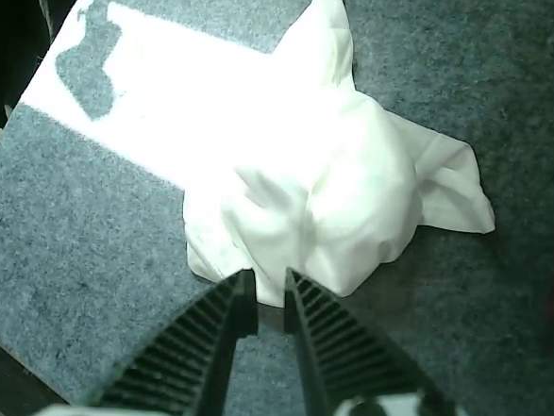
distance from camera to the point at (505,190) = 27.3 cm
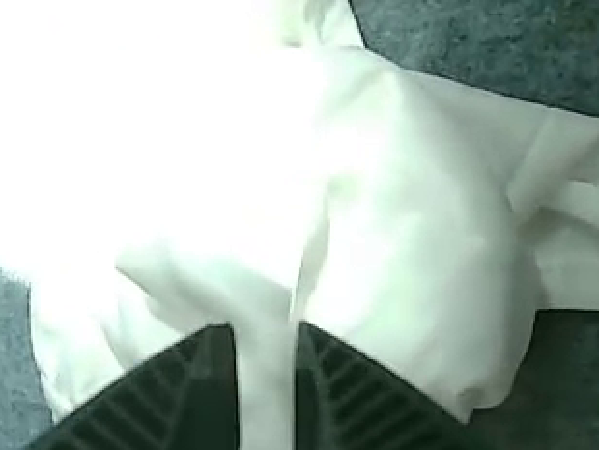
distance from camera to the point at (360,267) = 23.4 cm
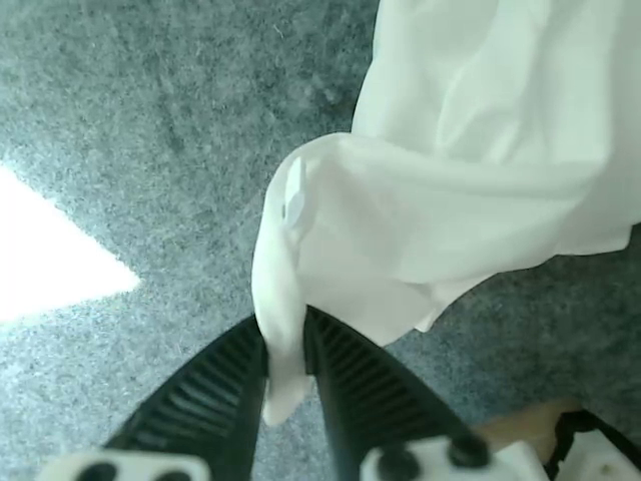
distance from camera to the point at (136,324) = 19.7 cm
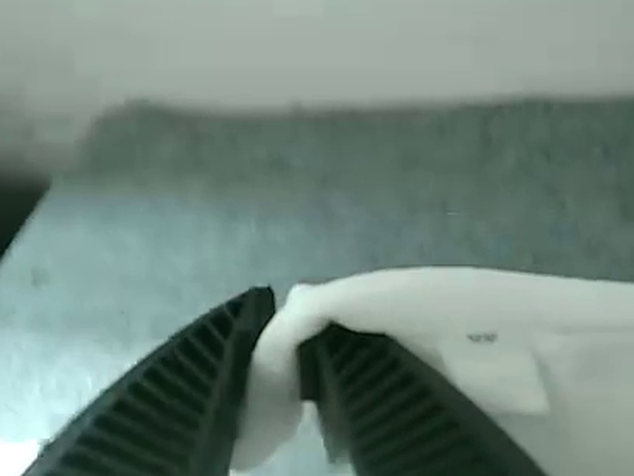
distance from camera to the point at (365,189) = 48.2 cm
